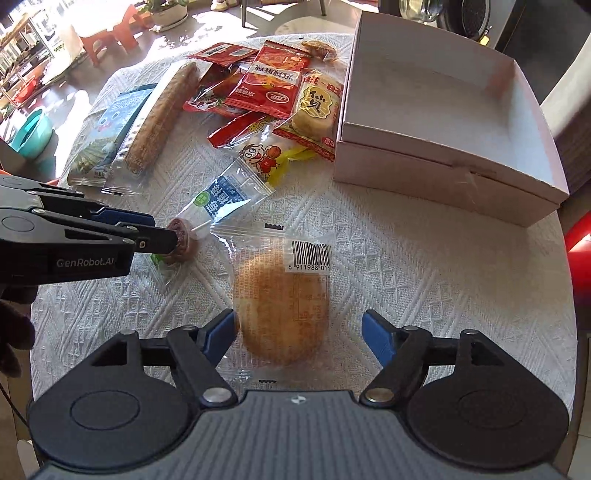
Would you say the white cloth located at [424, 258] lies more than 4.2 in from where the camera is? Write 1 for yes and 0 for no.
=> 1
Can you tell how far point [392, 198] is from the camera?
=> 214 mm
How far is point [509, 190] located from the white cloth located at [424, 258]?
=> 90 mm
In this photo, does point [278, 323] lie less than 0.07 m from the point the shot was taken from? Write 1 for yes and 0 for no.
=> 0
